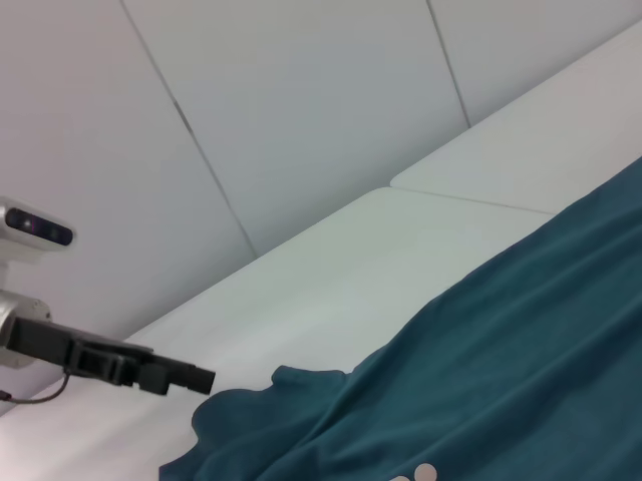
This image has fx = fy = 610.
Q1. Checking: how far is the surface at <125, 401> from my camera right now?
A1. around 632 millimeters

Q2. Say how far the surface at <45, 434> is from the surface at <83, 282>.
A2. around 232 millimeters

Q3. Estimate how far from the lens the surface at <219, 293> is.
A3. around 775 millimeters

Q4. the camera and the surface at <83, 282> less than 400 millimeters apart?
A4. no

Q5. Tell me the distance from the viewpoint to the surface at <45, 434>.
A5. around 648 millimeters

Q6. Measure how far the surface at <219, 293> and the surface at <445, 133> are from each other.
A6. around 431 millimeters

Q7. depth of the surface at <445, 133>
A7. around 942 millimeters

